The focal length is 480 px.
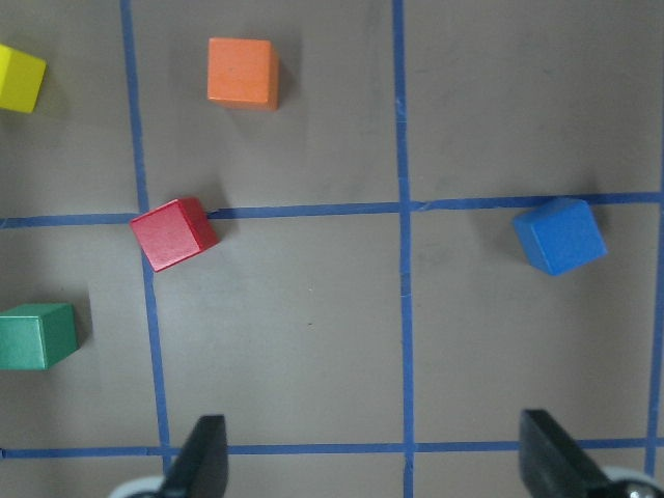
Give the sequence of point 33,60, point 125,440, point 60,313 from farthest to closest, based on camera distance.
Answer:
1. point 125,440
2. point 60,313
3. point 33,60

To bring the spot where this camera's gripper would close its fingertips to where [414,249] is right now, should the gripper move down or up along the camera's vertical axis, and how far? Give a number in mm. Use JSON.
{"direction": "up", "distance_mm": 56}

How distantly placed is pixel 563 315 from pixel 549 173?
0.136 meters

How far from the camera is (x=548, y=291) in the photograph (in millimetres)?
456

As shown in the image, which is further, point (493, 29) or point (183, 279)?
point (183, 279)

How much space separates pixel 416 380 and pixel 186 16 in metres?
0.403

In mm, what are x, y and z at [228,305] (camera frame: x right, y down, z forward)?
(-107, 58, 468)

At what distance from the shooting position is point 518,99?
0.432 metres

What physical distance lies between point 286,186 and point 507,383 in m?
0.288

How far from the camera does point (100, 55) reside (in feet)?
1.436

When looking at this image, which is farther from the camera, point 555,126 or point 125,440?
point 125,440

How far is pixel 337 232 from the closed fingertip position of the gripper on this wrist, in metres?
0.303

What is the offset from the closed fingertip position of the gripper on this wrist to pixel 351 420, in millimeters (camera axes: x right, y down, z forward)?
(2, 115, 320)

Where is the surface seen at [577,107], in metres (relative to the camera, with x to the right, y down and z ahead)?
(0.215, -0.125, 0.431)

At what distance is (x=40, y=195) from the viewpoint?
45.8cm

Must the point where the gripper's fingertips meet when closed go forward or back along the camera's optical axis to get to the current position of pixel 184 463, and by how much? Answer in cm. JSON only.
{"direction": "back", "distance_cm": 4.3}

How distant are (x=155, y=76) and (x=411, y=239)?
0.920 feet

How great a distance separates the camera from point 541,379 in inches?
18.43

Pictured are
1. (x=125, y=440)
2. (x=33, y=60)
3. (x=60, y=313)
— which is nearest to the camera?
(x=33, y=60)

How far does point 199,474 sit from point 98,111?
1.377 feet

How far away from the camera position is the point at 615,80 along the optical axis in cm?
42.7

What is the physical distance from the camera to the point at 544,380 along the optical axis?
46.8 centimetres

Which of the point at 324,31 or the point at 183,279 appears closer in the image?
the point at 324,31

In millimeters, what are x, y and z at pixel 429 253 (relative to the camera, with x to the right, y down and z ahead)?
(86, 8, 454)

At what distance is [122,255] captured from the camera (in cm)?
46.4

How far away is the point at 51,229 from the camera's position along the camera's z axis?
0.462 metres

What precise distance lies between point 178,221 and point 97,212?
110mm
